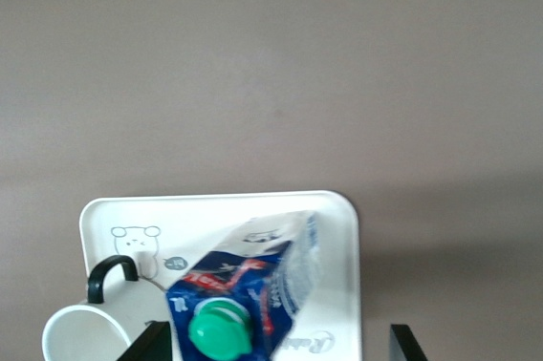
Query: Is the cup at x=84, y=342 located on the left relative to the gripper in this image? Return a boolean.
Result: true
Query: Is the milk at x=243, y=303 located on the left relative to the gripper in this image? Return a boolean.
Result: true
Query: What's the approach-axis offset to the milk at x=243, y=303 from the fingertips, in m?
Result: 0.013 metres
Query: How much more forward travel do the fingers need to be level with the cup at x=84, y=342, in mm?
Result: 225 millimetres
